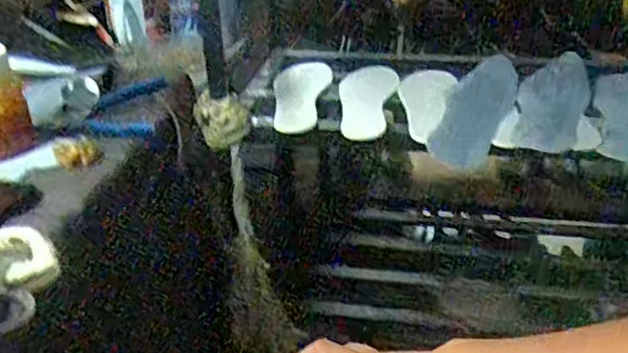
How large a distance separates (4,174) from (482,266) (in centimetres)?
64.1

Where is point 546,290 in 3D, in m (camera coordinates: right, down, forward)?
(0.330, 0.161, 0.937)

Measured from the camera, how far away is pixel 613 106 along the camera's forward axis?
0.775m

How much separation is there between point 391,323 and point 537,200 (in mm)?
258

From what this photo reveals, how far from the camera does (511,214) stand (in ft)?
2.961

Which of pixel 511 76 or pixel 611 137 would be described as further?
pixel 511 76

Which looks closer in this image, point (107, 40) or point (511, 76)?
point (511, 76)

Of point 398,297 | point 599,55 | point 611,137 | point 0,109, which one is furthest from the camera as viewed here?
point 599,55

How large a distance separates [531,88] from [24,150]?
58.3 centimetres

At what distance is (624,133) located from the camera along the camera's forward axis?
714mm

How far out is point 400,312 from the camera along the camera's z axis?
90.8 cm

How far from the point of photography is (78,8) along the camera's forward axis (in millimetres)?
916

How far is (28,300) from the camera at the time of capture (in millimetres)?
445

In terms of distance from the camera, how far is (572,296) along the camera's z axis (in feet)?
3.053

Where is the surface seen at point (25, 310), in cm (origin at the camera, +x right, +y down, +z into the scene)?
(-19.3, 9.0, 44.3)

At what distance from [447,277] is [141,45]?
1.821 ft

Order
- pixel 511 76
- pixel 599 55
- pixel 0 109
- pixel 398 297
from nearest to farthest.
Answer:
pixel 0 109, pixel 511 76, pixel 398 297, pixel 599 55

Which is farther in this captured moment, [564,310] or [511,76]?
[564,310]

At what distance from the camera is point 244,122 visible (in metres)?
0.783

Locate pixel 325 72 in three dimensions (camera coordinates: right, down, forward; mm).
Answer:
(16, -144, 920)

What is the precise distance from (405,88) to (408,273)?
0.888 ft

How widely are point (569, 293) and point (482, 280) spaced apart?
0.390ft

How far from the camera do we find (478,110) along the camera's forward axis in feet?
2.560
